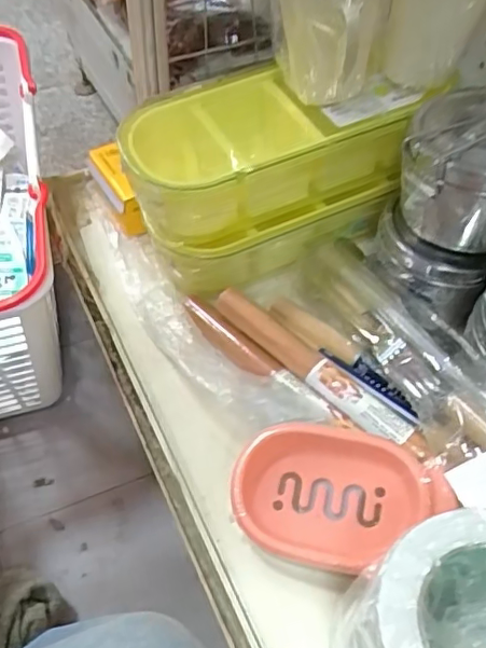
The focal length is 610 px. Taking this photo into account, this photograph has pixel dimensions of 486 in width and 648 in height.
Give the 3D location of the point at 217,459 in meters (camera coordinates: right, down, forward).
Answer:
(-0.022, 0.113, 0.496)

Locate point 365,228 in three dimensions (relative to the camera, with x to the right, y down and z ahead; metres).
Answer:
(0.121, -0.093, 0.621)

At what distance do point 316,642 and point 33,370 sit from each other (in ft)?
1.190

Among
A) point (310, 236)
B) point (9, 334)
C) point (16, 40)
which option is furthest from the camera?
point (16, 40)

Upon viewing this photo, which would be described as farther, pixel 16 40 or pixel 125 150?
pixel 16 40

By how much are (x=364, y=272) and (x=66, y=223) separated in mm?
323

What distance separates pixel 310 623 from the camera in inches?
16.78

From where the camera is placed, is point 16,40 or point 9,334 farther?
point 16,40

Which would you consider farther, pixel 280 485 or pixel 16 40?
pixel 16 40

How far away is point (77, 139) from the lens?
99.7 centimetres

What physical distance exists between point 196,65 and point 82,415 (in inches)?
17.50

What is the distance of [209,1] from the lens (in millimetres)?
742

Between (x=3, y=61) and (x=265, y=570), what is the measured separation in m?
0.643

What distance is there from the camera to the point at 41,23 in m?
1.179

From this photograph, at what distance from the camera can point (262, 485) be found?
473mm

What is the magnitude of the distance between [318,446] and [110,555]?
0.262 meters

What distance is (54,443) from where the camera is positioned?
2.187ft

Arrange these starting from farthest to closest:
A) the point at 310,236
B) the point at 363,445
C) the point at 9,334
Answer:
the point at 310,236
the point at 9,334
the point at 363,445

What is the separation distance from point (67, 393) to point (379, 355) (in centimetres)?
39.3

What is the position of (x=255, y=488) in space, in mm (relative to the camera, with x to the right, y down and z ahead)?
(10, 131, 472)

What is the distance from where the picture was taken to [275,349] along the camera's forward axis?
0.523 metres

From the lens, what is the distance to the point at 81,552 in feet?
1.941

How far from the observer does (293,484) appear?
471mm
